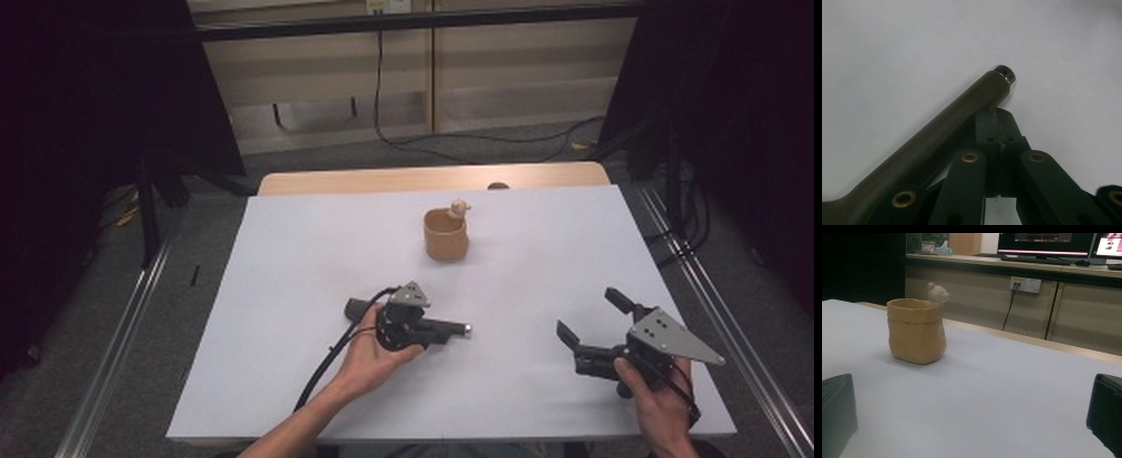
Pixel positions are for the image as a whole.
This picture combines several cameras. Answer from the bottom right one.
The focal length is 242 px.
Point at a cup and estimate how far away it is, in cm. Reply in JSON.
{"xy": [916, 330], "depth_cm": 31.7}
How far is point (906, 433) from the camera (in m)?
0.22
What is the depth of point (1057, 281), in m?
1.31
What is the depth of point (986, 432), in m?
0.22
